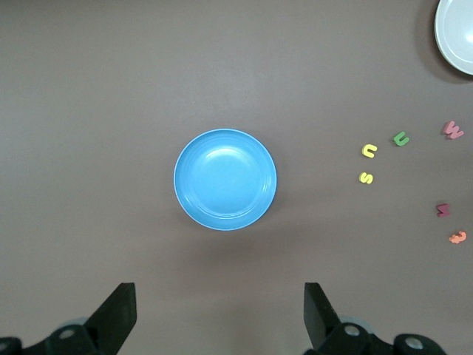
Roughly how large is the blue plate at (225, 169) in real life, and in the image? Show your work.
Real size ≈ 19.5 cm
Edge pixels: (174, 179), (276, 179)
Apparent size = 276 - 174 = 102 px
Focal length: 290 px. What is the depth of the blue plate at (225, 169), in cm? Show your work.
Depth = focal length * real size / apparent size = 290 * 19.5 / 102 = 55.4 cm
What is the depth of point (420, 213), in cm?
58.2
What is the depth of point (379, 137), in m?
0.560
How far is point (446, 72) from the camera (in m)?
0.541
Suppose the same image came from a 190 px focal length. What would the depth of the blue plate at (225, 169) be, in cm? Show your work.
Depth = focal length * real size / apparent size = 190 * 19.5 / 102 = 36.3 cm
